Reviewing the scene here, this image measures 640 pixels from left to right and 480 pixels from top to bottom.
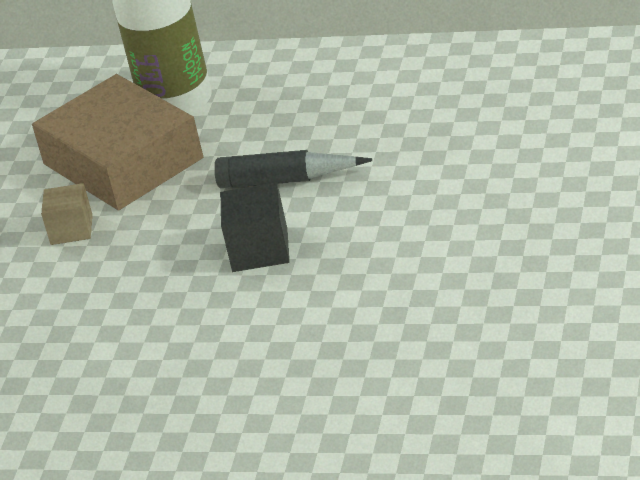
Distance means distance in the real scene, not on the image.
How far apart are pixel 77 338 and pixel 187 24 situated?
227mm

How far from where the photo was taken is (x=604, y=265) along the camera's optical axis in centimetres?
120.9

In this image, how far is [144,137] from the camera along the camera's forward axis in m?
1.32

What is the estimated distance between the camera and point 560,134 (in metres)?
1.31

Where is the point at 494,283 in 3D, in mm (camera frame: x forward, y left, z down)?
(1213, -92, 23)

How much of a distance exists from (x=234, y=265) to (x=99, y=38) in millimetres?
557

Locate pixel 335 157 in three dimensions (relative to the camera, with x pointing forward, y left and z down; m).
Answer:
(1.305, -0.009, -0.047)

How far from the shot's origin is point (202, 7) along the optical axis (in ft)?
5.70

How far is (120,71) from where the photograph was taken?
1.44 m

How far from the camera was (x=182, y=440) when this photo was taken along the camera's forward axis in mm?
1155

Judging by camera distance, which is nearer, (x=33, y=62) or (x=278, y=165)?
(x=278, y=165)

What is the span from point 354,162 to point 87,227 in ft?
0.51

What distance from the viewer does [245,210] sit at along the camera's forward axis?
49.10 inches

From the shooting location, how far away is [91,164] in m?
1.32

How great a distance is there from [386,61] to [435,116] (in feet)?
0.23

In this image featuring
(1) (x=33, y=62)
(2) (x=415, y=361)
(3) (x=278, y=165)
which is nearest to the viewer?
(2) (x=415, y=361)

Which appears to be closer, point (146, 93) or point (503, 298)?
point (503, 298)
